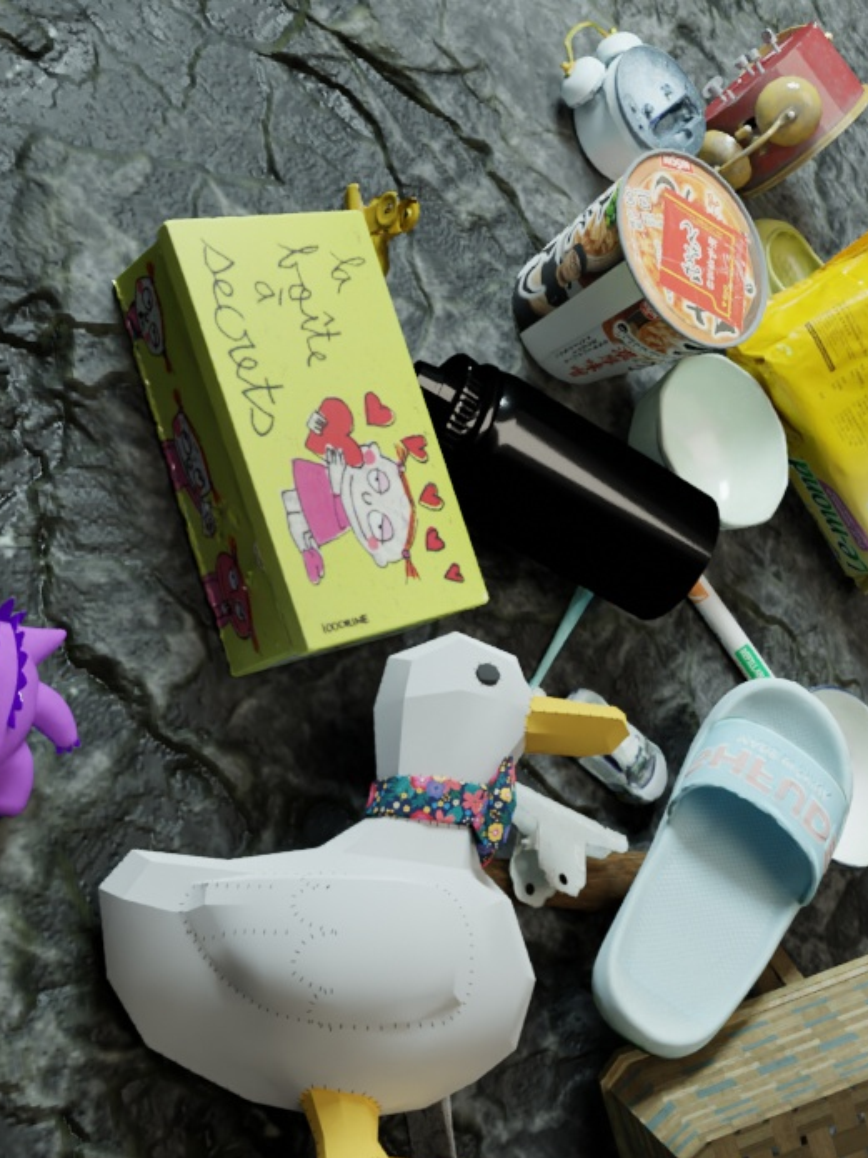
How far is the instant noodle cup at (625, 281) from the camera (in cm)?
94.2
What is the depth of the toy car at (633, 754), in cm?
91.6
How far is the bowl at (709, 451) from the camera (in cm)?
99.6
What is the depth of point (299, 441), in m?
0.743
